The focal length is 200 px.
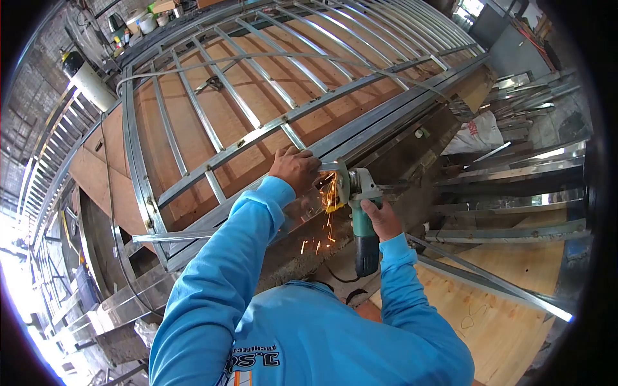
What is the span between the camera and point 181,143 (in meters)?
0.583

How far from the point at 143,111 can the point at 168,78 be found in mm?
197

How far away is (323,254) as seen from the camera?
0.576 meters

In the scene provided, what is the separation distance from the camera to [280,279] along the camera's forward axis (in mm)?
557

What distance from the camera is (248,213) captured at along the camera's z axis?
0.324 metres

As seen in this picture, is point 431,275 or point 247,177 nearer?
point 247,177

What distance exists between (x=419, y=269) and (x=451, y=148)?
1049mm

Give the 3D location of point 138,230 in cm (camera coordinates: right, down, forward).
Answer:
(-55.1, 15.8, 50.7)

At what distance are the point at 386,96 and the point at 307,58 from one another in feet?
1.191

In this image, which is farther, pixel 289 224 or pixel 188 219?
pixel 289 224

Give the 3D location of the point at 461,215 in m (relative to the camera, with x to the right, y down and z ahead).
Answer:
(1.218, 0.225, 1.087)

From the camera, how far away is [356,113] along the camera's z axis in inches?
25.23

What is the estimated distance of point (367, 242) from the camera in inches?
16.56

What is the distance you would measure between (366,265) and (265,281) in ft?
1.020

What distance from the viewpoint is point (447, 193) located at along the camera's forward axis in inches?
51.00

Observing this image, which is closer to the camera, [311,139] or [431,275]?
[311,139]

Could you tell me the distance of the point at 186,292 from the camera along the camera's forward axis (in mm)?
210

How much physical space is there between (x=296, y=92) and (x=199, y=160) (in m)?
0.402

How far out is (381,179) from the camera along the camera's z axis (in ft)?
2.135

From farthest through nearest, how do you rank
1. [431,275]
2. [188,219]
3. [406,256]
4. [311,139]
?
[431,275]
[311,139]
[188,219]
[406,256]

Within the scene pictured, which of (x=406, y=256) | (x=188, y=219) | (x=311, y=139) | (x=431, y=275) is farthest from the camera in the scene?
(x=431, y=275)

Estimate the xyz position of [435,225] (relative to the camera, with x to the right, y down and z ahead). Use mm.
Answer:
(1064, 311, 1240)

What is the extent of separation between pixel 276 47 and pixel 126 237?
35.37 inches
